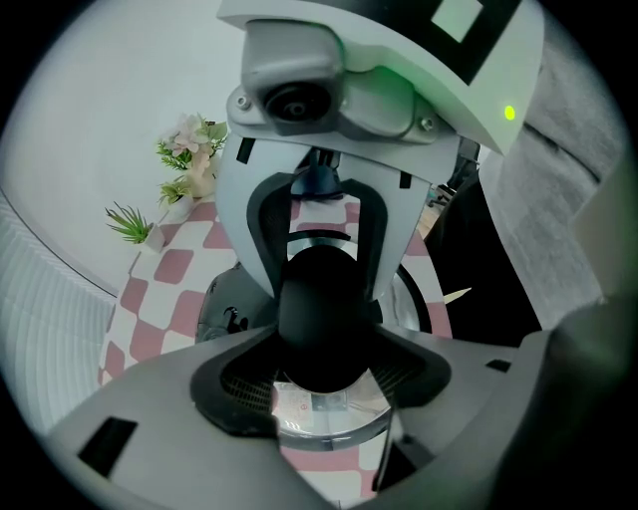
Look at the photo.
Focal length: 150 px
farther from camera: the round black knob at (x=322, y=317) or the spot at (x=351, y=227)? The spot at (x=351, y=227)
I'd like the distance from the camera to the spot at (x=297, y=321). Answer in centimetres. 8.3 centimetres
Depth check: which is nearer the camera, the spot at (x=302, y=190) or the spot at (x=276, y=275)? The spot at (x=276, y=275)
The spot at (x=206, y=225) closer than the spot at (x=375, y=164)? No
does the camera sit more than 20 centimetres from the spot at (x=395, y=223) No
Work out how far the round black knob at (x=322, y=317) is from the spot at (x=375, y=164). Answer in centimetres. 9.1 centimetres
